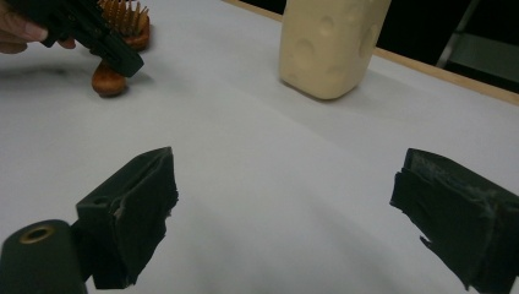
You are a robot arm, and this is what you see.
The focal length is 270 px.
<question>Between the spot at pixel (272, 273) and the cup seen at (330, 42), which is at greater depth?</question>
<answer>The cup seen at (330, 42).</answer>
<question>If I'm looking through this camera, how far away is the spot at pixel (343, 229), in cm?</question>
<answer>17.2 cm.</answer>
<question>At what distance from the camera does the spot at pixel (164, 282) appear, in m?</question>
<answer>0.141 m.</answer>
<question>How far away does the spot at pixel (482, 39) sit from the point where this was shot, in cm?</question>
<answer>127.4 cm.</answer>
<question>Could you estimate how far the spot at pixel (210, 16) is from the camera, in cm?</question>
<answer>49.3 cm.</answer>
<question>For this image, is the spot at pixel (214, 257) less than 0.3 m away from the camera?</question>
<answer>Yes.</answer>
